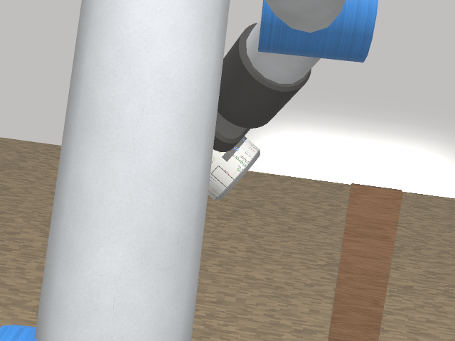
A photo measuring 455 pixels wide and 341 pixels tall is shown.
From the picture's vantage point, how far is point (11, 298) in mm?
2710

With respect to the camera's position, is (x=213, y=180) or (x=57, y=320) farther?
(x=213, y=180)

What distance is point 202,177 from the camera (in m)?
0.291

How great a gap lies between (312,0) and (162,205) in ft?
0.941

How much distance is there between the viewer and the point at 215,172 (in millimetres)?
772

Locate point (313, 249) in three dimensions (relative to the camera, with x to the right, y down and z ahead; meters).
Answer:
(0.408, 0.374, 3.522)

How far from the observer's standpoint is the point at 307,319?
2.783 meters

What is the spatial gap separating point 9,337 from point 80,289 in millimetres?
38

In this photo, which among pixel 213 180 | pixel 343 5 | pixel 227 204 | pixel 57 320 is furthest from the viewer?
pixel 227 204

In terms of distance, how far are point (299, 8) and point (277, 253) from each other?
294.6cm

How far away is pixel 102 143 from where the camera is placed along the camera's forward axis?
27.3 cm

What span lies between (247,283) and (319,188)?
5.338ft

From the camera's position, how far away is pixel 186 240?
0.923 ft

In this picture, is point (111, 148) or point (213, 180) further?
point (213, 180)

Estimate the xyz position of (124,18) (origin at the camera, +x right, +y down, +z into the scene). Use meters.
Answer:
(-0.039, -0.057, 0.279)

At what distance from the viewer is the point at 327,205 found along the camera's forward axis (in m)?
4.233

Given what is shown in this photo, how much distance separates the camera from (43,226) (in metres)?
3.448

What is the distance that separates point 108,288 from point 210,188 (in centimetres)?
52.0

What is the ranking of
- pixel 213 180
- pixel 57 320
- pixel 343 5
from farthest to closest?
pixel 213 180, pixel 343 5, pixel 57 320

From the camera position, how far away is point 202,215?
0.963 feet

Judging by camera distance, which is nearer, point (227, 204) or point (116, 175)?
point (116, 175)

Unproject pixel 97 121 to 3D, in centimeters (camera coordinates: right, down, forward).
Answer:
(-4.9, -1.8, 27.6)

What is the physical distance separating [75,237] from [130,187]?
0.028 metres
